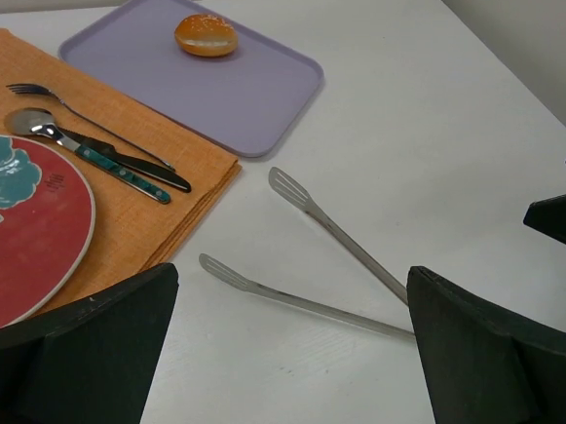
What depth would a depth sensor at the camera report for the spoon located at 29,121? 16.2 inches
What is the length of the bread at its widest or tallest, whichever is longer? 3.3 inches
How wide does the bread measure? 2.3 inches
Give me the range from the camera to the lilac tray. 20.1 inches
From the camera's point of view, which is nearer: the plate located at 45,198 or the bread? the plate
